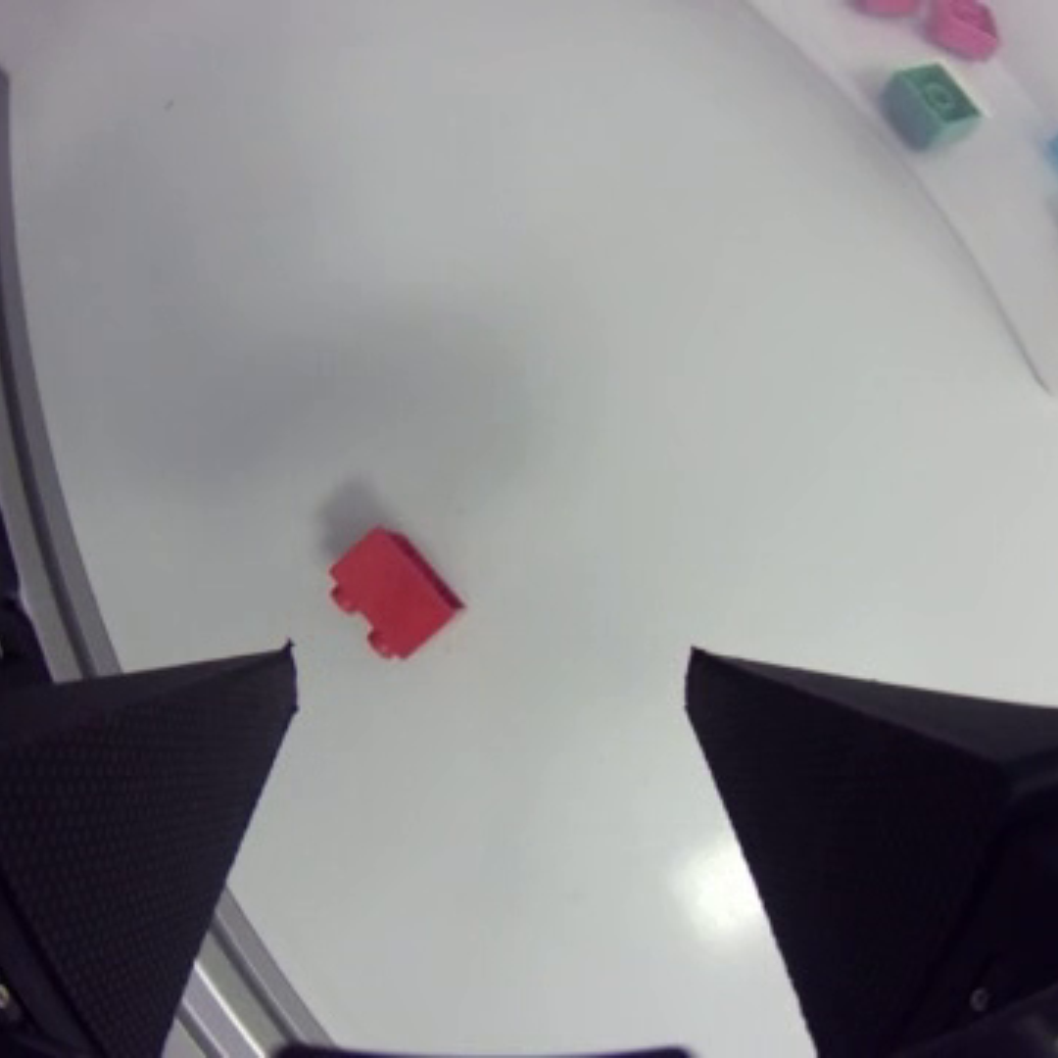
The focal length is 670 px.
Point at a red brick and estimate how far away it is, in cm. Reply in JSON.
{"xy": [392, 592], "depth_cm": 17.3}
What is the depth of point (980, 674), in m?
0.188
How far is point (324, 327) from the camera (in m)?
0.216
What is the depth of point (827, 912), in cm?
6.1
